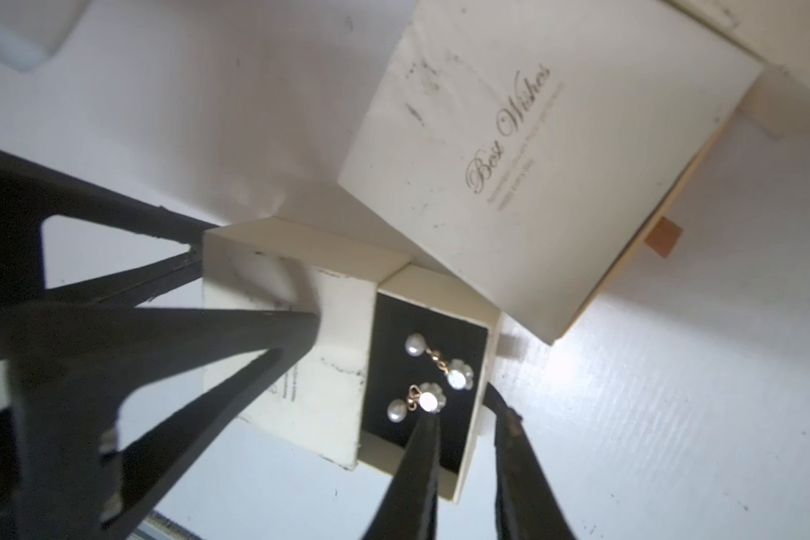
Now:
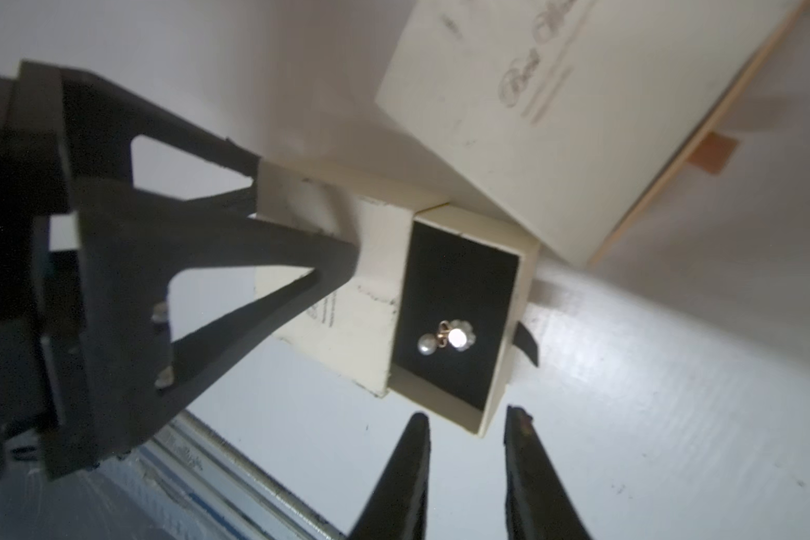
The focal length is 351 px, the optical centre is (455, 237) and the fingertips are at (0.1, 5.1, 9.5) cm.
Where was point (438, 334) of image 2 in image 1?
[408, 399]
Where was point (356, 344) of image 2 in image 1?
[322, 417]
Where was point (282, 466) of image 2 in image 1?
out of view
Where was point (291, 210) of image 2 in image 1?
[242, 277]
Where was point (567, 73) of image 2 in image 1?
[529, 165]
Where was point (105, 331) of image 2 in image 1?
[44, 481]
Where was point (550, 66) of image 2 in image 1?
[513, 158]
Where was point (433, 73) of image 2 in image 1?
[398, 157]
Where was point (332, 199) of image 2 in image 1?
[288, 271]
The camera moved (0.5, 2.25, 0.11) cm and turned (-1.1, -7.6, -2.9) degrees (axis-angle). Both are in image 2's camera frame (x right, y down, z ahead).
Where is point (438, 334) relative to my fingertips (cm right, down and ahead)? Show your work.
Same point in image 1: (408, 399)
Lens distortion: small
With the camera's turn undone = (408, 399) rotated by (1.1, 7.6, 2.9) degrees = (447, 388)
Parallax in y = 388 - 334 = 54 px
Pixels from centre = 388 - 237 = 151 px
Depth = (focal length · move down - pixels from centre · move ahead) / parallax = (351 · 2.25 - 151 · 0.11) / 54 = (789.75 - 16.61) / 54 = 773.14 / 54 = 14.3 cm
Right of the camera ≈ -0.7 cm
Down from the camera ≈ 3.7 cm
From the fingertips = (right, down, depth) - fingertips = (-0.7, 3.7, 14.3) - (0.1, 5.1, 9.5) = (-0.8, -1.4, 4.8) cm
Between the fingers? no
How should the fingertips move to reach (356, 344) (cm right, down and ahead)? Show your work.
Same point in image 1: (322, 417)
Lens distortion: small
With the camera's turn undone = (322, 417) rotated by (1.1, 7.6, 2.9) degrees = (366, 396)
Parallax in y = 396 - 344 = 52 px
Pixels from centre = 396 - 237 = 159 px
Depth = (focal length · move down - pixels from centre · move ahead) / parallax = (351 · 2.25 - 159 · 0.11) / 52 = (789.75 - 17.49) / 52 = 772.26 / 52 = 14.9 cm
Right of the camera ≈ -4.2 cm
Down from the camera ≈ 4.2 cm
From the fingertips = (right, down, depth) - fingertips = (-4.2, 4.2, 14.9) - (0.1, 5.1, 9.5) = (-4.3, -0.9, 5.4) cm
Between the fingers? no
